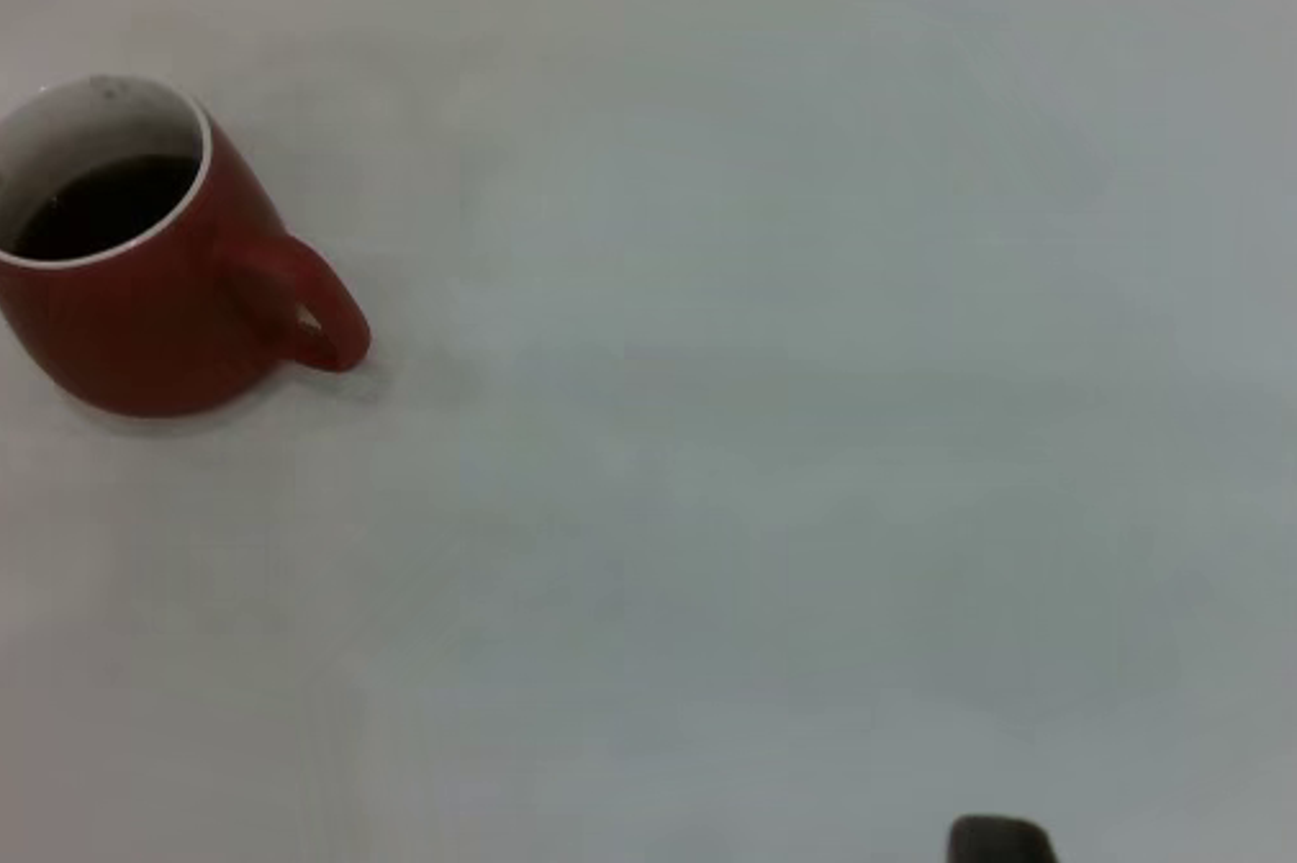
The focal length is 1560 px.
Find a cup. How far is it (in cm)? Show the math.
Pixel: (134, 281)
Endpoints: (32, 359), (255, 181)
Apparent size = sqrt((255 - 32)^2 + (359 - 181)^2) = 285 px
Physical size: about 9.8 cm
Depth = focal length * physical size / apparent size = 1560 * 9.8 / 285 = 53.6 cm
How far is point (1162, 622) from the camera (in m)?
0.520
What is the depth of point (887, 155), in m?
0.616
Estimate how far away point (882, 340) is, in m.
0.572
